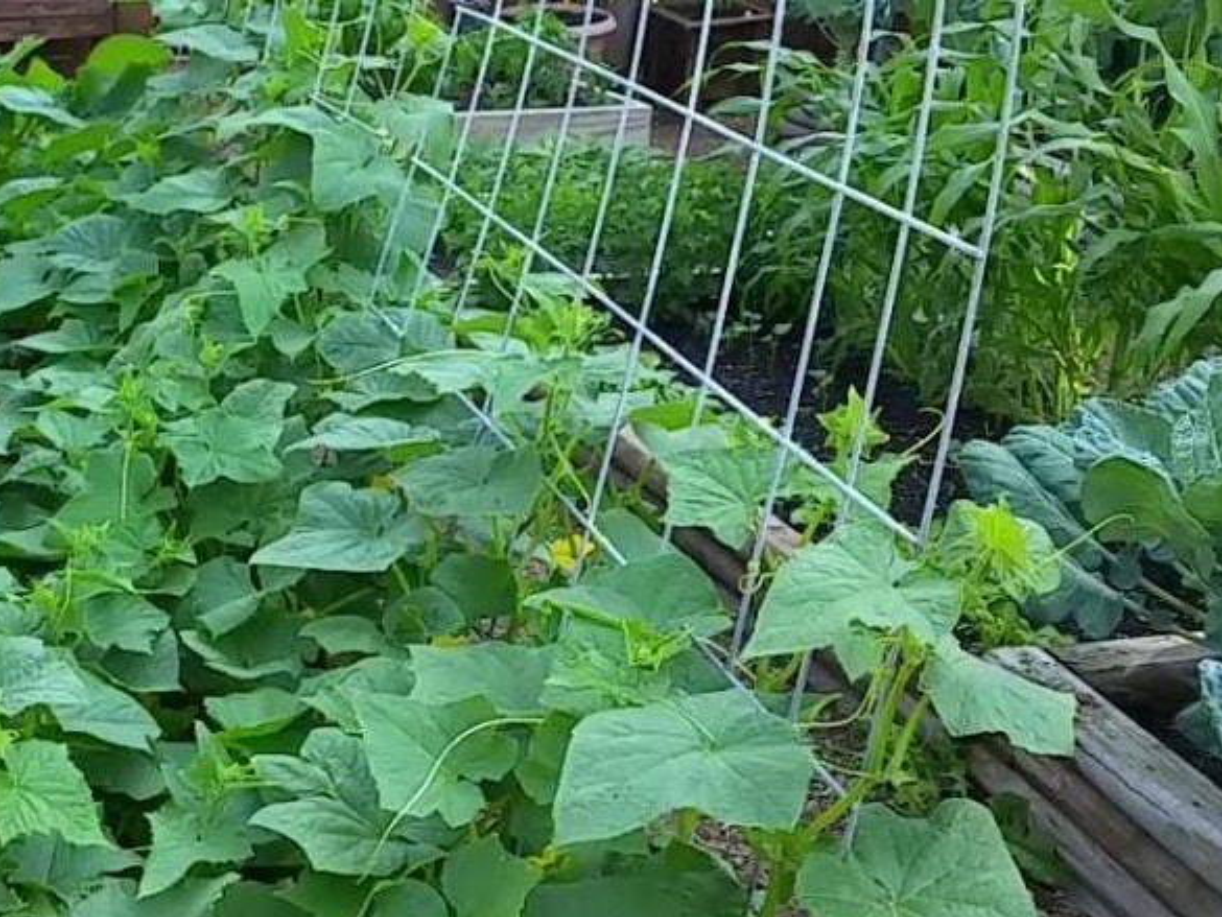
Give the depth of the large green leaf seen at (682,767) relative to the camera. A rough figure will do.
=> 6 ft
